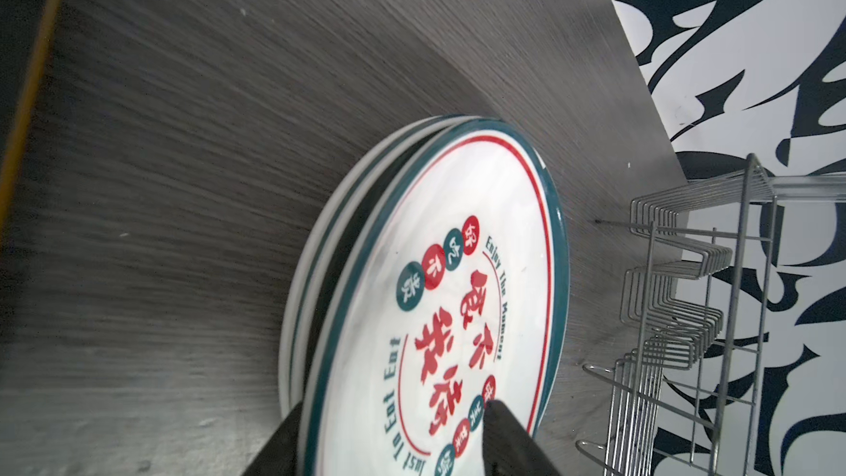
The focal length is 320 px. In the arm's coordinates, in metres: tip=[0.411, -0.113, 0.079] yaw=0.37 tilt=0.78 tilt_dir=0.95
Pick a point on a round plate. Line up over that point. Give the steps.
Round plate: pixel (445, 327)
Spot straight below the gripper: (357, 395)
Error right in the picture ≈ 0.060 m
Error up in the picture ≈ 0.006 m
Picture right, in the arm's axes = (cos(yaw), sin(yaw)) = (cos(0.37), sin(0.37)) = (0.932, 0.362)
Picture up, in the arm's axes = (-sin(yaw), cos(yaw)) = (-0.362, 0.932)
Move = error right × picture right + error up × picture up = 0.060 × (0.932, 0.362) + 0.006 × (-0.362, 0.932) = (0.054, 0.027) m
Goal = tip + move = (0.411, -0.113) + (0.054, 0.027) = (0.465, -0.086) m
Distance to move = √(0.054² + 0.027²) = 0.060 m
Lined up before moving (within 0.02 m)? 0.060 ≥ 0.02, so no
